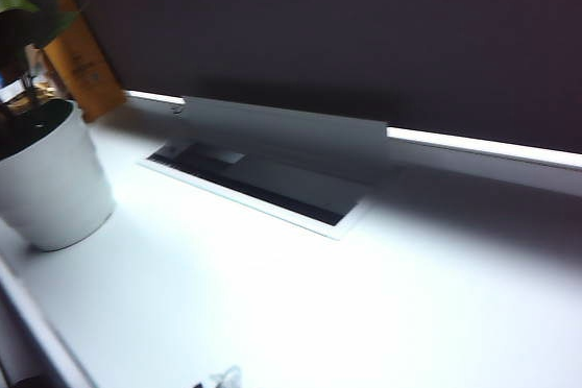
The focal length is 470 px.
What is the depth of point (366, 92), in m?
0.51
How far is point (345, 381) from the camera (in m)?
0.32
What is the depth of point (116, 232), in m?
0.59
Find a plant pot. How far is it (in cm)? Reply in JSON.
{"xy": [50, 190], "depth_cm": 52.0}
